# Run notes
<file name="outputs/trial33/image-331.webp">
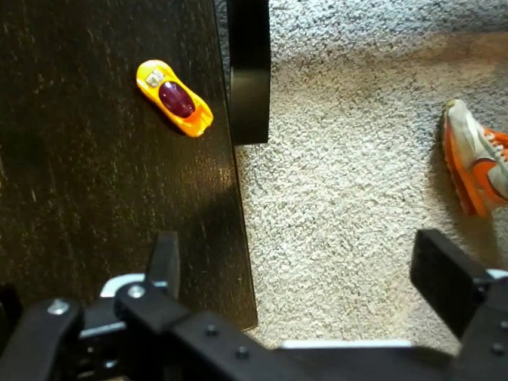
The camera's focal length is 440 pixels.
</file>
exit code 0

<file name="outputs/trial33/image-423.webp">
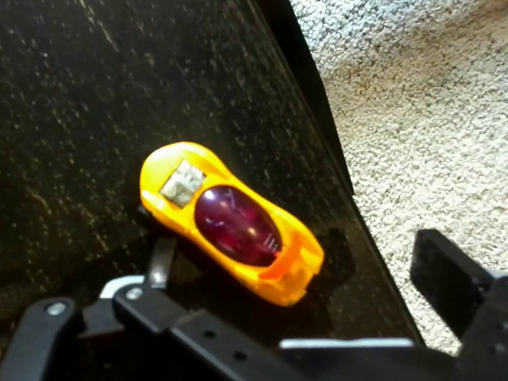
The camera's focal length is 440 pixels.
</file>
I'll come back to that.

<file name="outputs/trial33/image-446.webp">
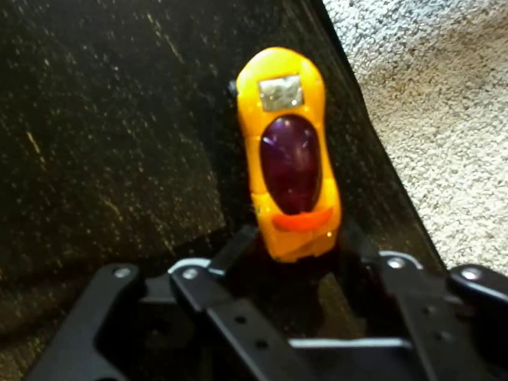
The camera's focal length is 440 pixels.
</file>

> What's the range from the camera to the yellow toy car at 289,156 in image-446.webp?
It's 141 millimetres away.
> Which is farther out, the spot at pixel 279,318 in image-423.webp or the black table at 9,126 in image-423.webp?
the spot at pixel 279,318 in image-423.webp
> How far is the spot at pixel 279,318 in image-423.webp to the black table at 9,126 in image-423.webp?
That's roughly 125 millimetres.
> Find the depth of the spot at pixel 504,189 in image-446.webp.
725 millimetres or so.
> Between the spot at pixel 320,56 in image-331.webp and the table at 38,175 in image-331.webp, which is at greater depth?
The spot at pixel 320,56 in image-331.webp sits farther back.
